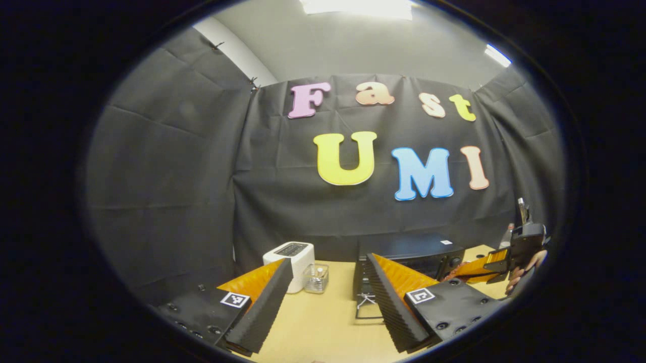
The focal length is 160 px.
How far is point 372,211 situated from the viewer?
0.788 metres

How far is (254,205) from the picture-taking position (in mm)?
887

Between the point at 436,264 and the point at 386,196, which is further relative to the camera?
the point at 386,196

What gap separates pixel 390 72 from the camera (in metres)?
1.535

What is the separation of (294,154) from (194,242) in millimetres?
781

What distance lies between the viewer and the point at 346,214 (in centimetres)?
80.8

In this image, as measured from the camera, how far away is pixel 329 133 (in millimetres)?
913

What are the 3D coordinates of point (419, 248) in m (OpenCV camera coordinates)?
(0.313, 0.239, 0.422)

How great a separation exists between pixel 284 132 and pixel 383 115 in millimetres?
646

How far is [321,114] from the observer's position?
3.180ft

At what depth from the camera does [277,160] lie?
36.39 inches

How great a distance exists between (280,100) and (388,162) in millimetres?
925

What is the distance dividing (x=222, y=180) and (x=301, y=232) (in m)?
0.557

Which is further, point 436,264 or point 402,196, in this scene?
point 402,196

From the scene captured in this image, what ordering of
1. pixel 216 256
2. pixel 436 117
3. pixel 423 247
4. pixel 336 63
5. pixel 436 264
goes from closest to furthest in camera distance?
pixel 436 264 < pixel 423 247 < pixel 216 256 < pixel 436 117 < pixel 336 63

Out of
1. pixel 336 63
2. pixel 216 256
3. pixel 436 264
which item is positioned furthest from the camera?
pixel 336 63

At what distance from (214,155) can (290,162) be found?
453mm

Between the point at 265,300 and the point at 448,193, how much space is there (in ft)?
3.206

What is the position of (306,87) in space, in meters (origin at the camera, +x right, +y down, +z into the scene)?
(-0.134, -0.879, 1.065)

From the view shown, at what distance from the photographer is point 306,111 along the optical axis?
1.006 metres

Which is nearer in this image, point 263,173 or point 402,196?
point 402,196

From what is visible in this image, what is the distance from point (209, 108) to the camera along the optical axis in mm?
698

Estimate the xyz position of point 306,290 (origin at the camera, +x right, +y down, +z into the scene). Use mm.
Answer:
(-65, 450, 478)
